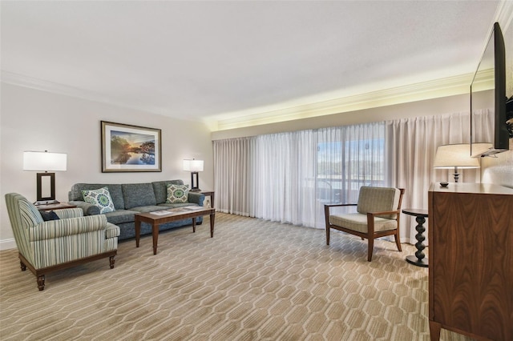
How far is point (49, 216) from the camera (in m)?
2.533
